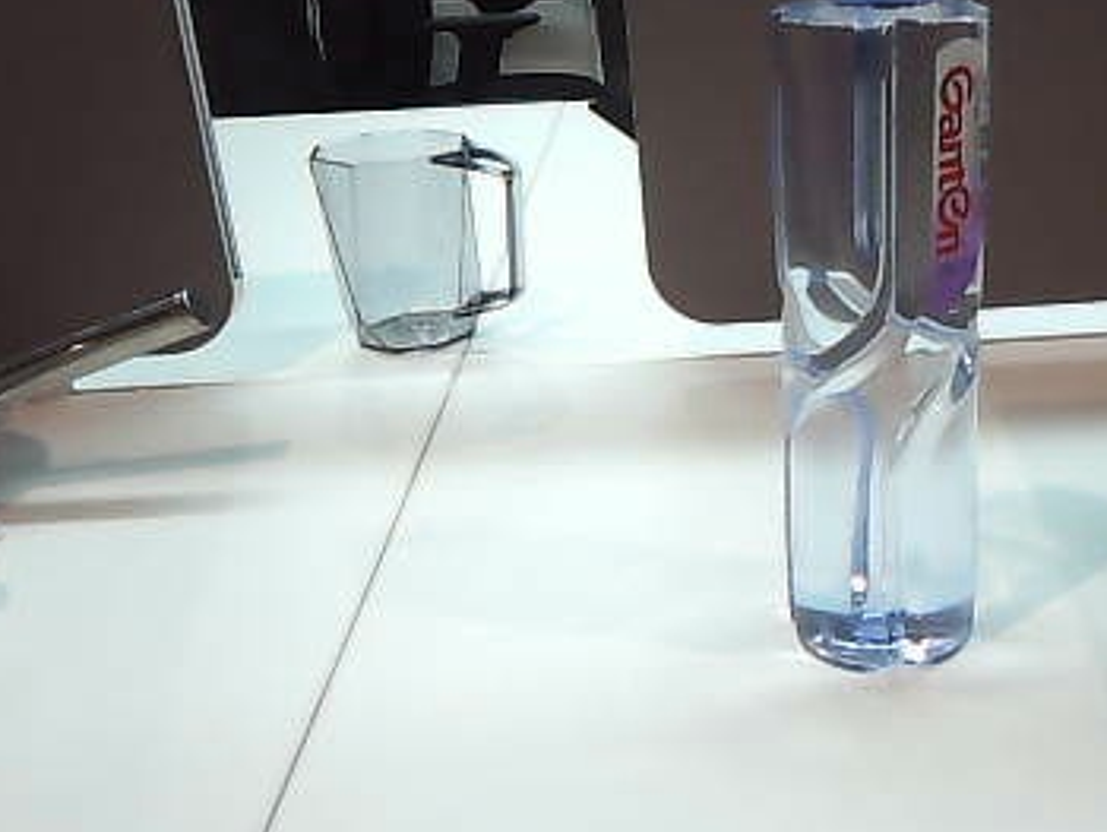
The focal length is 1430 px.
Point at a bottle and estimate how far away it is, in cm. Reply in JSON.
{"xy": [877, 58], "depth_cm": 39.1}
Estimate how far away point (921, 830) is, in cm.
39.3
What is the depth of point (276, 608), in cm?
52.0
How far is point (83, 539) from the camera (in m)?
0.580
